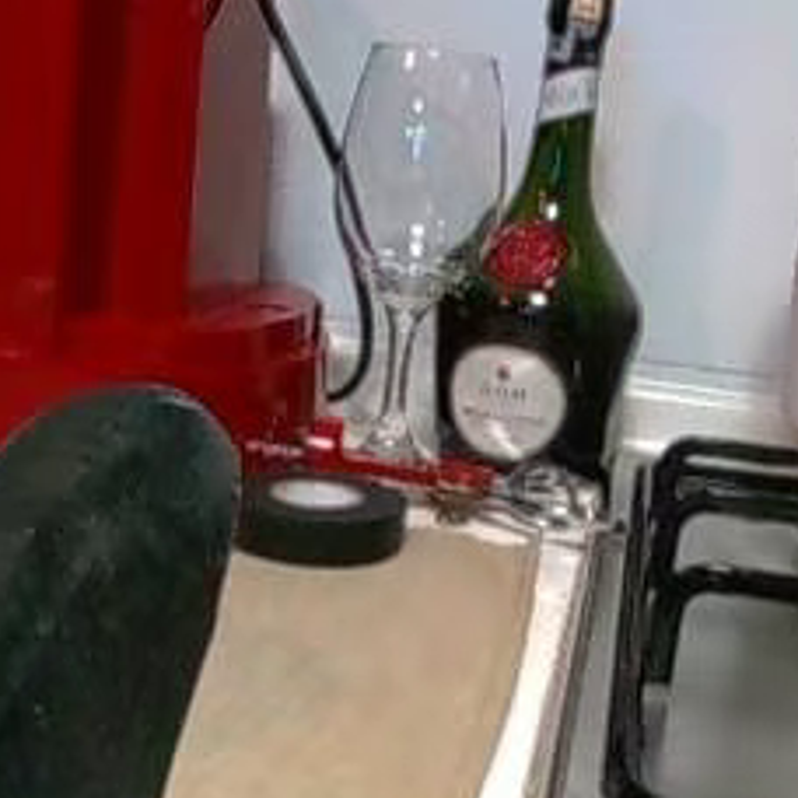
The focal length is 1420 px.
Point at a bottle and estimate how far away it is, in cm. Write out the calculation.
Pixel: (540, 327)
Endpoints: (504, 468), (612, 8)
Apparent size = sqrt((612 - 504)^2 + (468 - 8)^2) = 473 px
Real size ≈ 22.3 cm
Depth = focal length * real size / apparent size = 1420 * 22.3 / 473 = 66.9 cm
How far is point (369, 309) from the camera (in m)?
0.705
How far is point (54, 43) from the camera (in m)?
0.566
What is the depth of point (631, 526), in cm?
58.2
